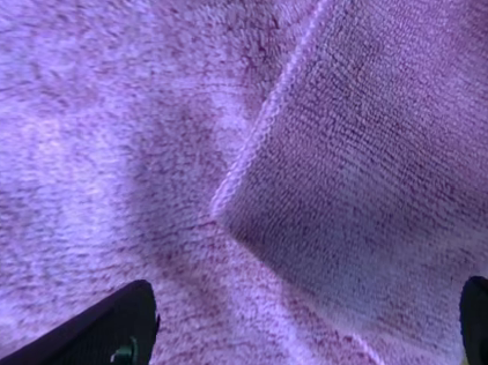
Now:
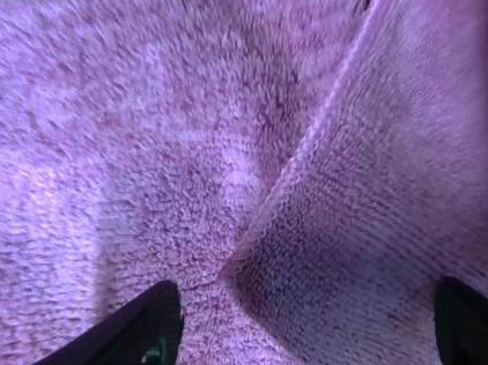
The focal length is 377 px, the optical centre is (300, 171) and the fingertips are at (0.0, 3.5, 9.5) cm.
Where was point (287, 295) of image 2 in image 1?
[272, 218]
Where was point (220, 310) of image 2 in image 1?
[216, 249]
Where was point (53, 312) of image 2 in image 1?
[63, 249]
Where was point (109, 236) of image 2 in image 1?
[111, 178]
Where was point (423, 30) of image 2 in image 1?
out of view
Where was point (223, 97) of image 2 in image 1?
[210, 42]
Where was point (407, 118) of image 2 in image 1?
[380, 57]
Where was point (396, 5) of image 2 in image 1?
out of view
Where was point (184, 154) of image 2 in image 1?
[177, 100]
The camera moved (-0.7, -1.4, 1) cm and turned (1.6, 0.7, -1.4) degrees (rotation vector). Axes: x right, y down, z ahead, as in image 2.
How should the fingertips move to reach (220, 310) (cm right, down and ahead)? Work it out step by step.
In image 1: (216, 249)
Lens distortion: small
Without the rotation = (216, 249) rotated by (-1.6, -0.7, 1.4) degrees = (209, 258)
Shift in y = 258 - 310 = -52 px
Pixels from centre = 258 - 171 = 87 px
Depth = (focal length · move down - pixels from centre · move ahead) / shift = (377 · (-1.4) - 87 · 1) / (-52) = (-527.8 - 87) / (-52) = -614.8 / (-52) = 11.8 cm
Right of the camera = (x - centre x) · depth / focal length = (220 - 300) · 11.8 / 377 = -2.5 cm
Down from the camera = (y - centre y) · depth / focal length = (310 - 171) · 11.8 / 377 = 4.4 cm
From the fingertips = (right, down, depth) - fingertips = (-2.5, 4.4, 11.8) - (0.0, 3.5, 9.5) = (-2.5, 0.9, 2.3) cm
Between the fingers? no
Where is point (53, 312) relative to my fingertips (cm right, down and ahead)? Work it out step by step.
In image 1: (63, 249)
Lens distortion: small
Without the rotation = (63, 249) rotated by (-1.6, -0.7, 1.4) degrees = (53, 255)
Shift in y = 255 - 312 = -57 px
Pixels from centre = 255 - 171 = 84 px
Depth = (focal length · move down - pixels from centre · move ahead) / shift = (377 · (-1.4) - 84 · 1) / (-57) = (-527.8 - 84) / (-57) = -611.8 / (-57) = 10.7 cm
Right of the camera = (x - centre x) · depth / focal length = (53 - 300) · 10.7 / 377 = -7.0 cm
Down from the camera = (y - centre y) · depth / focal length = (312 - 171) · 10.7 / 377 = 4.0 cm
From the fingertips = (right, down, depth) - fingertips = (-7.0, 4.0, 10.7) - (0.0, 3.5, 9.5) = (-7.0, 0.5, 1.2) cm
Between the fingers? no
